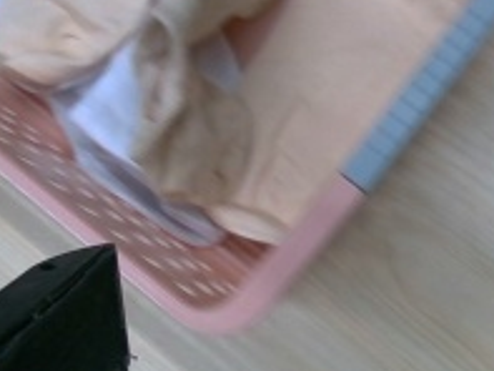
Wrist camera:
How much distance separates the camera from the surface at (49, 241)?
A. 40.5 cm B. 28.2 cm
B

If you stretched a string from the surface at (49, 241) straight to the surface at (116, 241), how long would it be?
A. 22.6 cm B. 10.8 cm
B

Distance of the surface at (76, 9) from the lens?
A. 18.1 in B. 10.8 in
B

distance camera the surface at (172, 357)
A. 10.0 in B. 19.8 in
A

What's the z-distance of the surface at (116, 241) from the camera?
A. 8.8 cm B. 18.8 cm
B

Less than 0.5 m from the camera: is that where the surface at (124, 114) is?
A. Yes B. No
A

